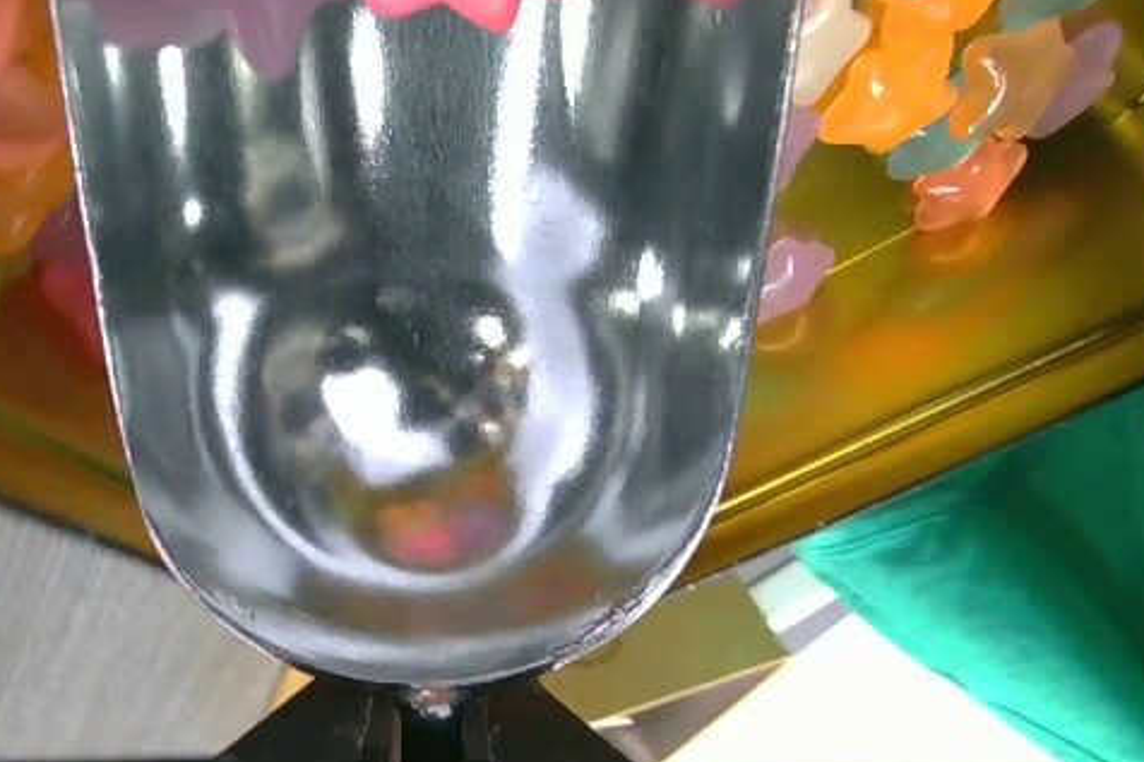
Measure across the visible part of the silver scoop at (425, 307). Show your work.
Real size ≈ 5.9 cm
Edges: (425, 13), (425, 683)
Apparent size = 683 - 13 = 670 px
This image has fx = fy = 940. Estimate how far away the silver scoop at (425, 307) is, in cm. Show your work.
Depth = focal length · real size / apparent size = 940 · 5.9 / 670 = 8.3 cm
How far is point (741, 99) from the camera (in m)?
0.08
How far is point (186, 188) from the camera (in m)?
0.08
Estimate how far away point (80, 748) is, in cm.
27.0
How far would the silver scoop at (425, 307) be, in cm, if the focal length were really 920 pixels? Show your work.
Depth = focal length · real size / apparent size = 920 · 5.9 / 670 = 8.1 cm
